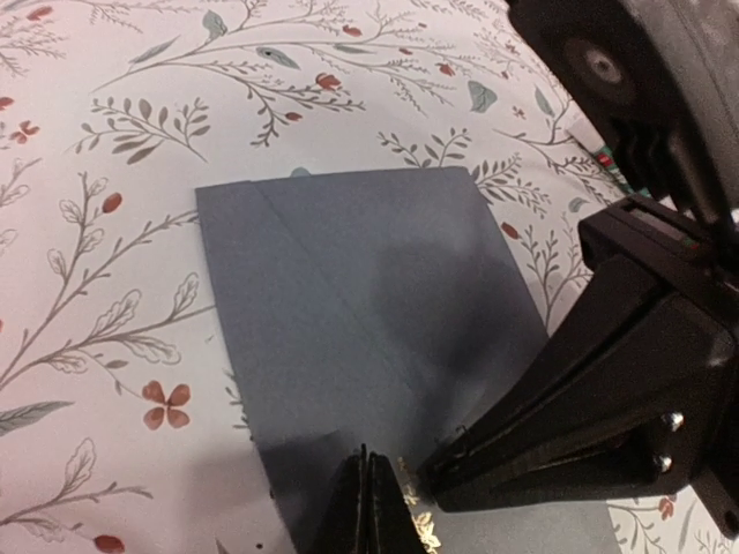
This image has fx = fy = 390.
**Question:** Which one is less deep in the scene, the surface at column 463, row 70 or the surface at column 146, row 365?
**Answer:** the surface at column 146, row 365

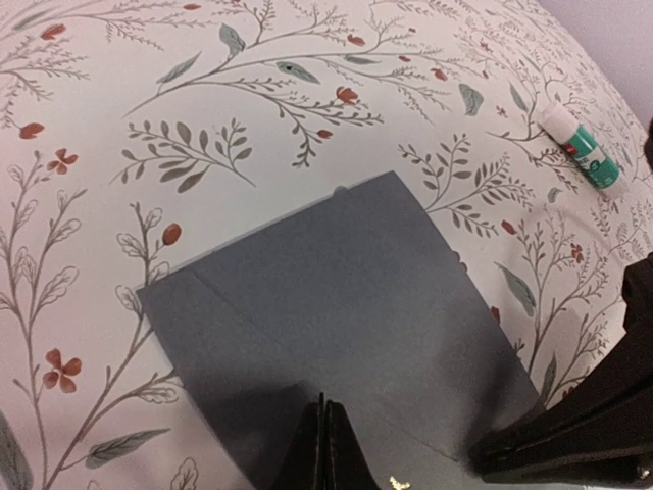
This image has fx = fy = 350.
**Question:** Which one is less deep in the scene, the surface at column 232, row 55 or the surface at column 478, row 90?
**Answer:** the surface at column 232, row 55

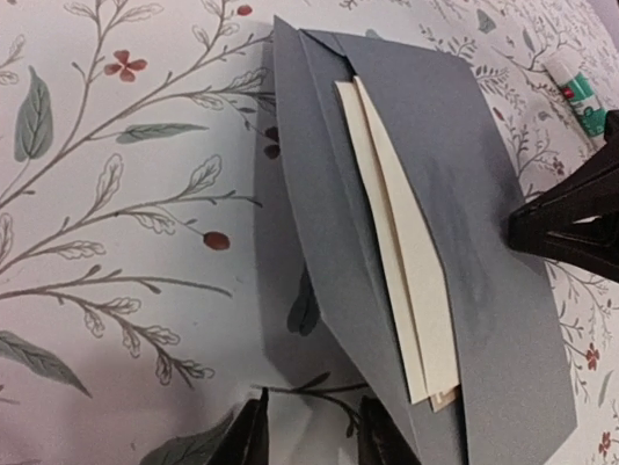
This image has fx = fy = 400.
**Question:** Which one is less deep in the scene, the surface at column 417, row 95 or the surface at column 431, row 456?
**Answer:** the surface at column 431, row 456

